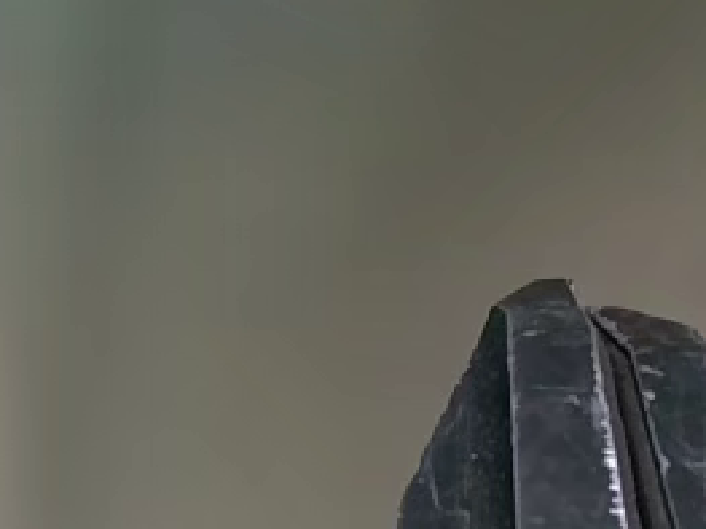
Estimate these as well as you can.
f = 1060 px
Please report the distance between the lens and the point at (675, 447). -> 6.6 centimetres
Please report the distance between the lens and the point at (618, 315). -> 8.0 centimetres
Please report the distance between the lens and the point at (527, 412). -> 6.9 centimetres
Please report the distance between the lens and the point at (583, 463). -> 6.4 centimetres
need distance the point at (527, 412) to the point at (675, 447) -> 1.0 centimetres
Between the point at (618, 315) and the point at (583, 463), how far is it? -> 1.9 centimetres
